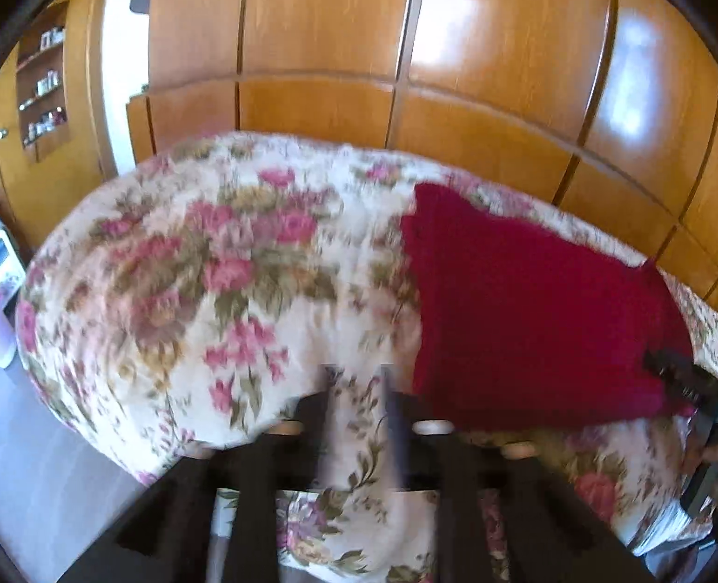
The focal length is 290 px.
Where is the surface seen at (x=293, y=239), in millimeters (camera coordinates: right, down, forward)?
(-64, -52, 276)

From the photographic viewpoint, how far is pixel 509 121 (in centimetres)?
44.5

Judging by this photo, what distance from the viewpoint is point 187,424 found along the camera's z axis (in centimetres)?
14.3

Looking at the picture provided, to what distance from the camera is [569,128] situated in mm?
398

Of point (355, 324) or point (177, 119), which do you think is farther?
point (177, 119)

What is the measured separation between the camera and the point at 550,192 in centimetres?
50.8

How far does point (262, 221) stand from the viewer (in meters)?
0.294

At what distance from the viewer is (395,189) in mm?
375

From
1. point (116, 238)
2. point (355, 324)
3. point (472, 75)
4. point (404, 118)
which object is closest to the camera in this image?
point (355, 324)

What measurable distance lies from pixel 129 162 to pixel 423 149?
1.961 meters

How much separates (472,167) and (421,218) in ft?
1.257

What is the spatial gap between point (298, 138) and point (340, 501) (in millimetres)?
591

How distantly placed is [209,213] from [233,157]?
0.161 m

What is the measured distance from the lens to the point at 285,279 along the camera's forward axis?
23.2 cm

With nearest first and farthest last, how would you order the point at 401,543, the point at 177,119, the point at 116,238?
the point at 401,543
the point at 116,238
the point at 177,119

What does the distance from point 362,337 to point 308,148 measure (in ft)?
1.337

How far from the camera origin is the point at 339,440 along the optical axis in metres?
0.148

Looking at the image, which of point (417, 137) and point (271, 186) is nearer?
point (271, 186)

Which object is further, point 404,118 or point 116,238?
point 404,118

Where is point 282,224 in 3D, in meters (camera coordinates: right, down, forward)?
(-0.082, -0.072, 0.293)

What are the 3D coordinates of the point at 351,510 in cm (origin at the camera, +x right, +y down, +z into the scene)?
(-0.4, 12.2, 12.6)

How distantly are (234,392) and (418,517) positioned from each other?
0.135m

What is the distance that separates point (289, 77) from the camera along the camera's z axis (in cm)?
49.2
